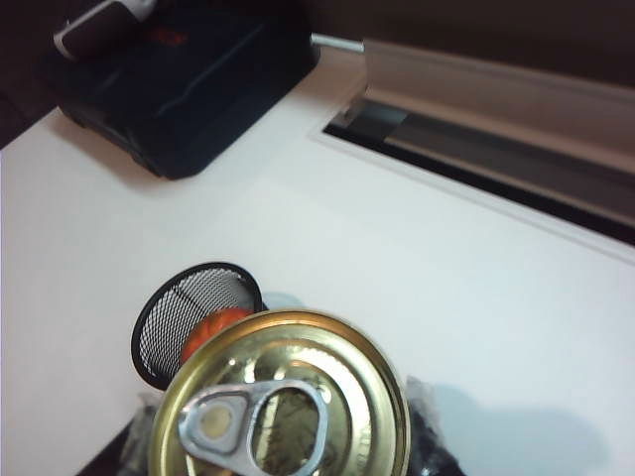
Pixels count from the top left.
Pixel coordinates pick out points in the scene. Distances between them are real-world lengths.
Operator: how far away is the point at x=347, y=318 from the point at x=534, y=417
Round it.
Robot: around 6 inches
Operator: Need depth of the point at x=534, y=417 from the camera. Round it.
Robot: around 12 inches
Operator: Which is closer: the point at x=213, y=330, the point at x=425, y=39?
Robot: the point at x=213, y=330
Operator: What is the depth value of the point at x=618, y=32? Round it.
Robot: around 14 inches
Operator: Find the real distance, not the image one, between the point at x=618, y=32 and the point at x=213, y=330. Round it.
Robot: around 16 inches
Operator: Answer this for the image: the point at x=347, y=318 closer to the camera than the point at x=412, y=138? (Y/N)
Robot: Y
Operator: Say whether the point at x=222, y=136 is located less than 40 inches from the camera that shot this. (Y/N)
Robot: Y
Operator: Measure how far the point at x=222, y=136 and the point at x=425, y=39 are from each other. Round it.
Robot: around 10 inches
